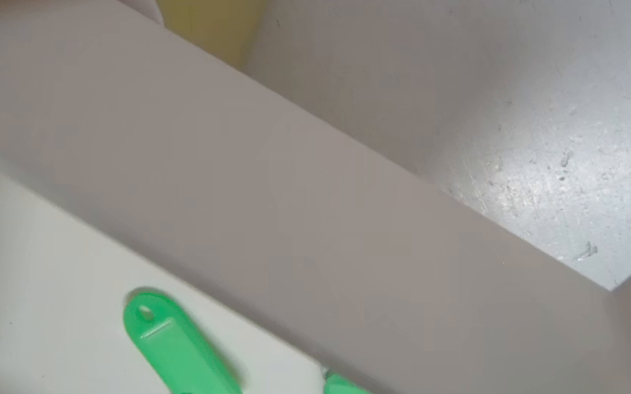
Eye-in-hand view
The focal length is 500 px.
Input: Range to pixel <429, 120> (cm)? Digits only.
Output: 19.2
Input: Distance from camera to pixel <37, 41>: does it exceed 3 centimetres?
Output: yes
Input: What is the depth value of pixel <594, 249> (cm)? Digits only.
Output: 20.8
Input: If I'm looking through this camera, how far away is pixel <519, 158> (cm)? Digits only.
Output: 19.4
Input: Please tell me the depth of pixel <534, 101> as seen from the camera. Measure in cm. Digits only.
Output: 18.1
